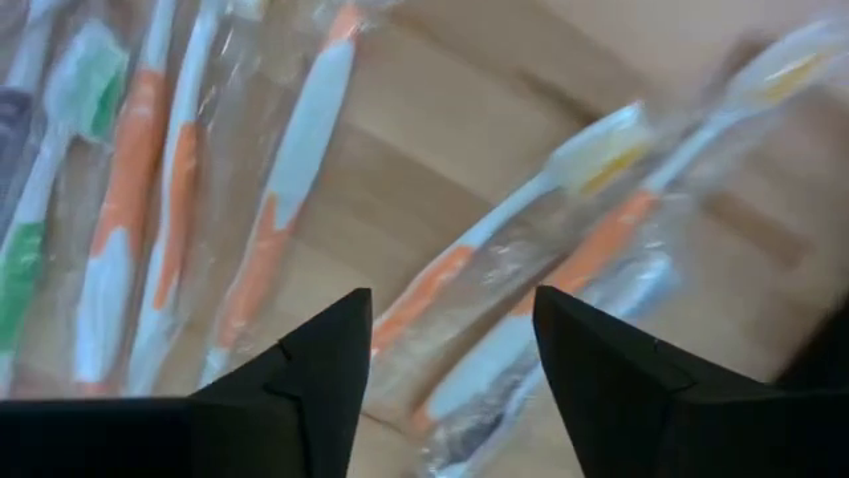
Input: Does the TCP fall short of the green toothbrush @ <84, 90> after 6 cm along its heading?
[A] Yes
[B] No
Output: [B] No
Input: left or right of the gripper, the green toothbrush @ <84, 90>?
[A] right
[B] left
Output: [B] left
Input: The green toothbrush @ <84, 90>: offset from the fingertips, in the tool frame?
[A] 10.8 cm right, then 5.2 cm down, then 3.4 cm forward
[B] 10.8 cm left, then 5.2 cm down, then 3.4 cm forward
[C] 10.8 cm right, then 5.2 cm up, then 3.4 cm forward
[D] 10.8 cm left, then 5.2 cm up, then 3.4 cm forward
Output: [D] 10.8 cm left, then 5.2 cm up, then 3.4 cm forward
